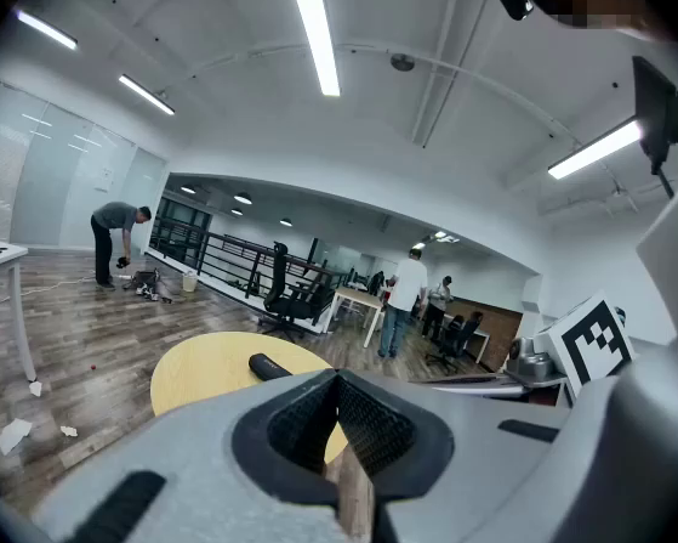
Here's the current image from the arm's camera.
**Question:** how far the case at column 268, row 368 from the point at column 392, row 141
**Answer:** 3.40 m.

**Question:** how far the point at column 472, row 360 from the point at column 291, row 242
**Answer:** 5.90 m.

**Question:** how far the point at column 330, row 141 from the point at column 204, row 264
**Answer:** 3.66 m.

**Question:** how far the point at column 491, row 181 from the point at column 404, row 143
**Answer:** 1.59 m.

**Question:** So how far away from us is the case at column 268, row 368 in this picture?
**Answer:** 0.47 m.

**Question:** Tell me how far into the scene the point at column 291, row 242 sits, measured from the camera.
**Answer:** 5.55 m.

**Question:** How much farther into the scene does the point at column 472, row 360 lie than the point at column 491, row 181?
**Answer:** 1.19 m.

